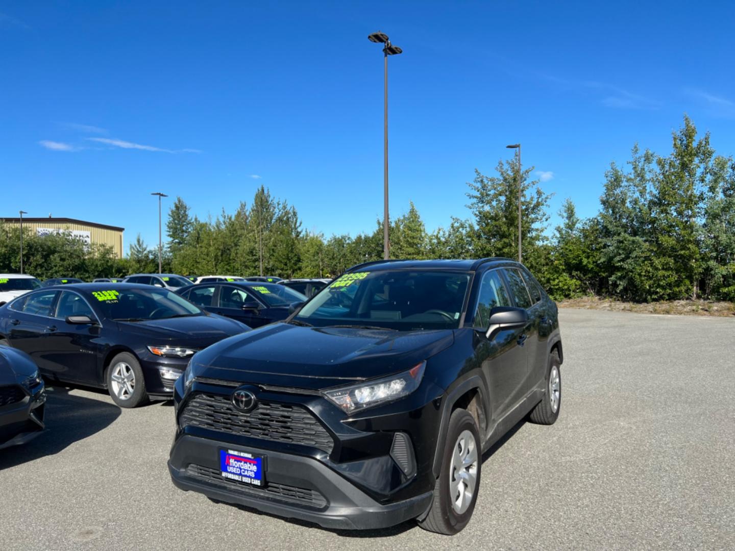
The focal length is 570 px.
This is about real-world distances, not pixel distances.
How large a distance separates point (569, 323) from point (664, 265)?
833cm

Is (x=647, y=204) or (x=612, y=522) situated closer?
(x=612, y=522)

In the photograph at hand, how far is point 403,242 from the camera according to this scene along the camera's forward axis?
3825 centimetres

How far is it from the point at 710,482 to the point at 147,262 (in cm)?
6255

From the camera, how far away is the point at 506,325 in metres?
4.08

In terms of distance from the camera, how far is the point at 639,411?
6547 mm

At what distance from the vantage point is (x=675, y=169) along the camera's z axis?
24703 millimetres

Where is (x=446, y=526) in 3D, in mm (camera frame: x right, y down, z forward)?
(458, 1451, 3314)

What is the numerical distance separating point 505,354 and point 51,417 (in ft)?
16.4

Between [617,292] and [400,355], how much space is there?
26.6 metres

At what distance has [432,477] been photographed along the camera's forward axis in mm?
3135

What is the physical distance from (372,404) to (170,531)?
1571 millimetres

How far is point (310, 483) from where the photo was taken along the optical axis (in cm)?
293

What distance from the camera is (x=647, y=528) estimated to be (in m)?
3.53

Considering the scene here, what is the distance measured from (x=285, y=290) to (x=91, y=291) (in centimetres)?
490

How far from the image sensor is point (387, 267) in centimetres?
504

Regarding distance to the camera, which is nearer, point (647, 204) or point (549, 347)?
point (549, 347)

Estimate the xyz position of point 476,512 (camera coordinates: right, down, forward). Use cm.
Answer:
(72, 156, 378)

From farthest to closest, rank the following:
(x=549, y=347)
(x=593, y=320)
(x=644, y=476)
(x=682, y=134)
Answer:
(x=682, y=134)
(x=593, y=320)
(x=549, y=347)
(x=644, y=476)

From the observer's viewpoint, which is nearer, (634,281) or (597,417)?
(597,417)

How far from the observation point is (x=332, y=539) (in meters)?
3.43

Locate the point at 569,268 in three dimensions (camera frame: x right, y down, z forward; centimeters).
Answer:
(1029, -38, 2920)

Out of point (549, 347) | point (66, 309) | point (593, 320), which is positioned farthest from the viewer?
point (593, 320)
